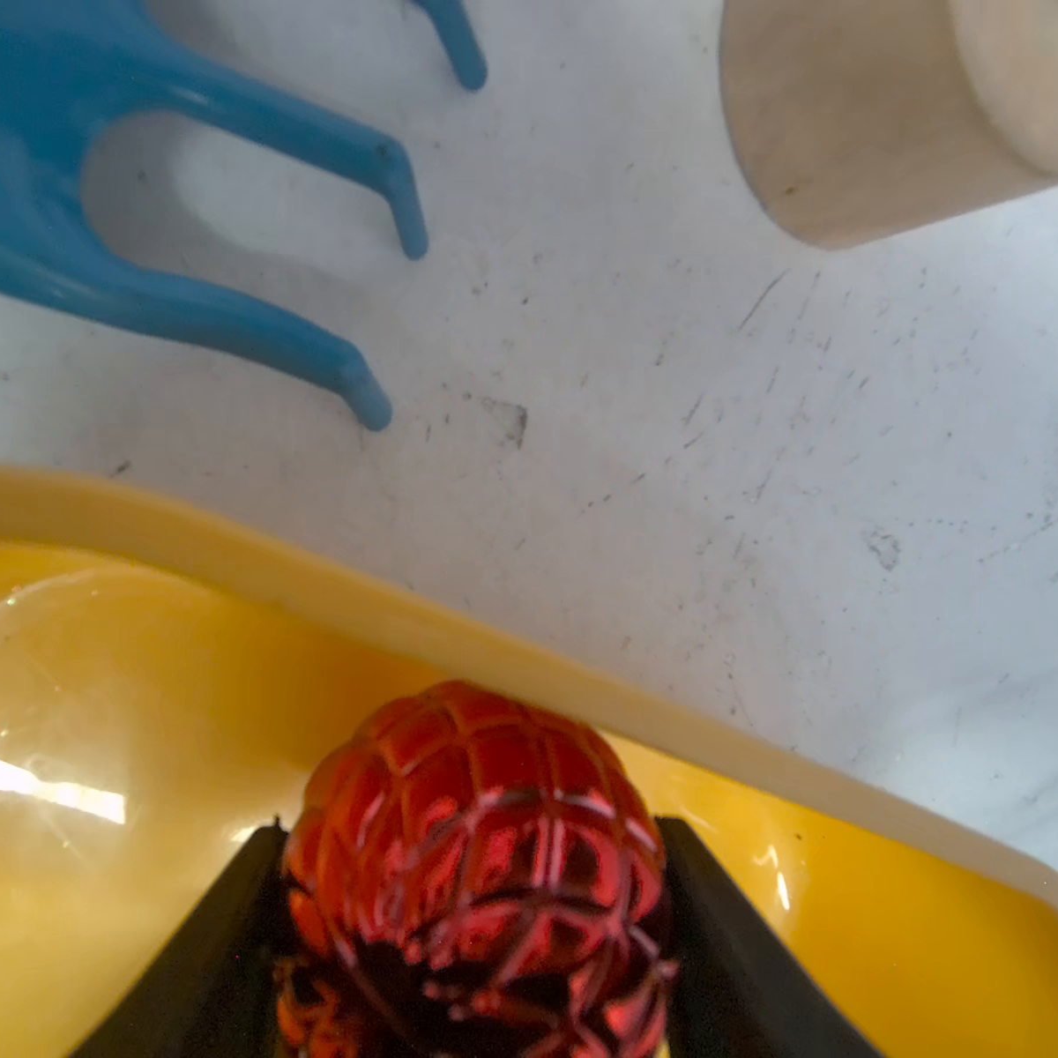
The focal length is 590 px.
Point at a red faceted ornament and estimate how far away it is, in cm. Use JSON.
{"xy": [472, 865], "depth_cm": 6.8}
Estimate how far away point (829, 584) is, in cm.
17.5
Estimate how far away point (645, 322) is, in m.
0.14
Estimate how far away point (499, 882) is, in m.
0.07
